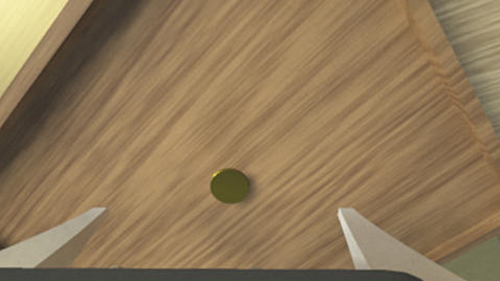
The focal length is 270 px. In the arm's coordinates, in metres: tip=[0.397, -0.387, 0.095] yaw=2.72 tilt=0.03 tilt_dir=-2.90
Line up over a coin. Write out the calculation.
Coin: pixel (230, 186)
Where the gripper would land: (228, 186)
Error right in the picture ≈ 0.000 m
Error up in the picture ≈ 0.000 m
Picture right, in the arm's axes = (cos(yaw), sin(yaw)) = (cos(2.72), sin(2.72)) = (-0.912, 0.409)
Picture up, in the arm's axes = (-sin(yaw), cos(yaw)) = (-0.409, -0.912)
Move = error right · picture right + error up · picture up = 0.000 · (-0.912, 0.409) + 0.000 · (-0.409, -0.912) = (0.000, 0.000) m
Target = tip + move = (0.397, -0.387) + (0.000, 0.000) = (0.397, -0.387) m
Length of the move = √(0.000² + 0.000²) = 0.000 m
Lined up before the move (within 0.02 m)? 0.000 < 0.02, so yes
